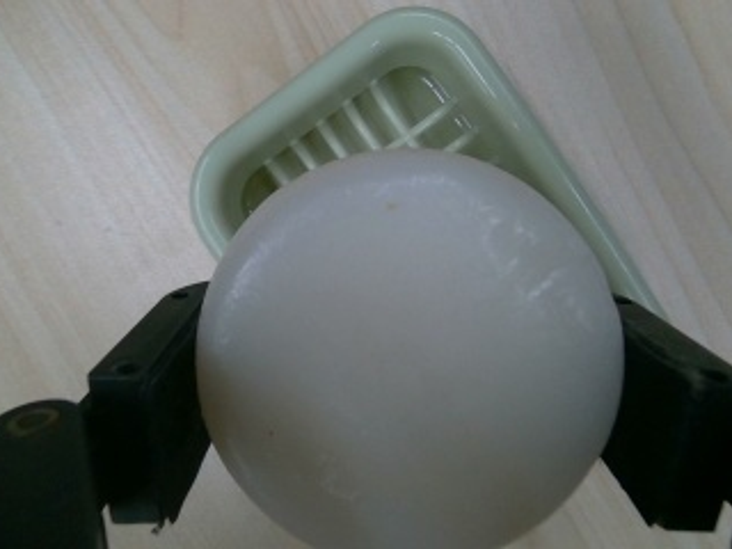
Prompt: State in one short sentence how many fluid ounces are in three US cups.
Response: There are 24 US fluid ounces in three US cups.

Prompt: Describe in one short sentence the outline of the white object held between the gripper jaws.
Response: The white object has a rounded, nearly circular outline.

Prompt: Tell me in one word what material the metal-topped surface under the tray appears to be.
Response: Wood

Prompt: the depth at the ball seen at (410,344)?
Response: 0.07 meters

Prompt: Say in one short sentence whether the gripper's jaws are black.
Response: Yes, the gripper's jaws are black.

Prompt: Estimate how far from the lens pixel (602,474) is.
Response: 0.16 meters

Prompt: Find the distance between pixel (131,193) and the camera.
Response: 0.16 meters

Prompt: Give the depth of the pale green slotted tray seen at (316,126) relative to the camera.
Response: 0.13 meters

